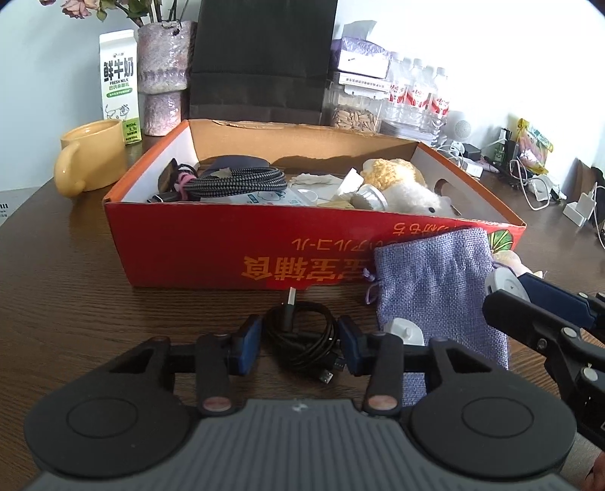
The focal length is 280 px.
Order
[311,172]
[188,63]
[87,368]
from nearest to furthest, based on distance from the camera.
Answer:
[87,368]
[311,172]
[188,63]

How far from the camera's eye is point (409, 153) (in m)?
0.38

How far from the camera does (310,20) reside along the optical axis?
38.3 centimetres

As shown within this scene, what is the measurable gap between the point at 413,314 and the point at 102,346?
0.21 meters

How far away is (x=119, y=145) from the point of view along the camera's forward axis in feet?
0.99

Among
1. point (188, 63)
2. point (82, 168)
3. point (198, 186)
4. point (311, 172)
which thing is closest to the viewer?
point (198, 186)

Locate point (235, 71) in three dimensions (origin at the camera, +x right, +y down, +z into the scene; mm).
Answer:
(-123, -336, 439)

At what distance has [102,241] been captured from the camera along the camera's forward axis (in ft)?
0.72

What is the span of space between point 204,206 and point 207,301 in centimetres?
7.1

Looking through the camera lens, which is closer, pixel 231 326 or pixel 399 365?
pixel 399 365

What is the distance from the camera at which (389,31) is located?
0.48 meters

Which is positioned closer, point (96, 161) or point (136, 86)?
point (96, 161)

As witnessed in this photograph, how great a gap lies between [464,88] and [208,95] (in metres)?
0.63

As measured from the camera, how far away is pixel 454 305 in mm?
175

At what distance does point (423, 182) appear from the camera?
1.043ft

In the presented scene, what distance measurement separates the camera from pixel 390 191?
10.64 inches

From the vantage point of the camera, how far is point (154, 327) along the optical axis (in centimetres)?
16.1

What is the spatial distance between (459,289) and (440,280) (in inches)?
0.62

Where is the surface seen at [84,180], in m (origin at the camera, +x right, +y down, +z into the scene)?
(-0.280, -0.093, 0.278)

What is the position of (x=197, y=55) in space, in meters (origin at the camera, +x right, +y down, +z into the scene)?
(-0.193, -0.367, 0.408)

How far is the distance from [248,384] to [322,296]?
0.284 ft

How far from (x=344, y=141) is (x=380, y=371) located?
0.34 metres

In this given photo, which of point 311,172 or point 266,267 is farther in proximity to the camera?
point 311,172
